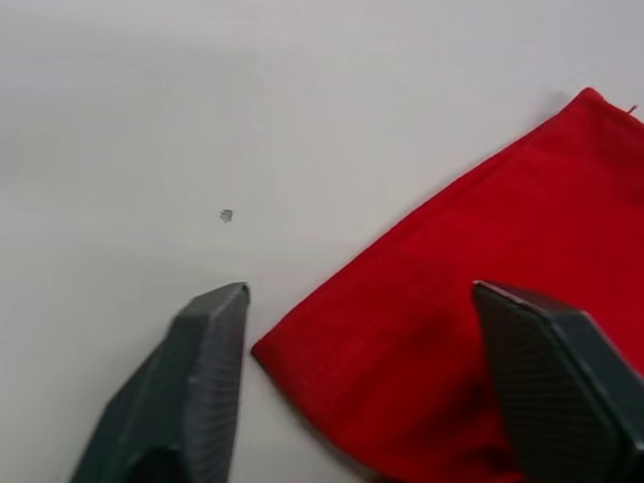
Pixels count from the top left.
Input: I'd like the distance from the camera to the point at x=384, y=217. Give it in centimetres. No need to be exact. Digits only.
Output: 12
Input: How far away from the viewer does the point at x=494, y=406 sit, in centimetres? No need to be exact. Digits only.
Output: 9
Input: Range to the point at x=177, y=394, in centimetres? No need to be exact. Digits only.
Output: 6
Input: Of the point at x=577, y=145 and the point at x=392, y=329, which lies nearer to the camera?
Output: point at x=392, y=329
Input: Checking: how far is the point at x=481, y=167 from my camera right now, in centimetres? No need to be exact. Digits only.
Output: 13
Input: Distance from camera to the point at x=501, y=454: does it exceed 4.2 centimetres?
Output: Yes.
Input: Could you work out the distance between the point at x=577, y=145 and the point at x=494, y=406, in centimetres? No need to be exact. Digits only.
Output: 8
